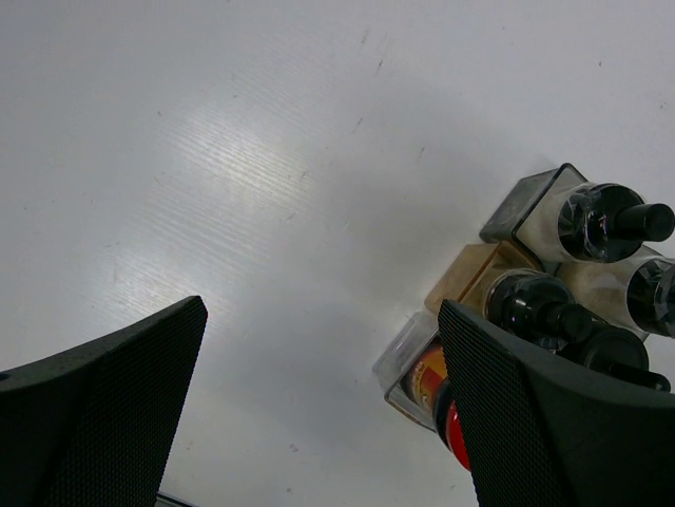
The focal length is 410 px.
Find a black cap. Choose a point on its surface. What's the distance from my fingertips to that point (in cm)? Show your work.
Where the fingertips would meet: pixel (319, 305), depth ≈ 14.9 cm
Black cap: pixel (645, 222), depth ≈ 25.6 cm
Ahead = object depth − fingertip depth = 25.6 − 14.9 = 10.7 cm
Right of the fingertips ≈ 20.1 cm
Down from the fingertips ≈ -3.9 cm
Total distance = √(ahead² + right² + down²) = √(10.7² + 20.1² + (-3.9)²) = 23.1 cm
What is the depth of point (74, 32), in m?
0.33
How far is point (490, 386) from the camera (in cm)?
10.0
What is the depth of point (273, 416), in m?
0.37
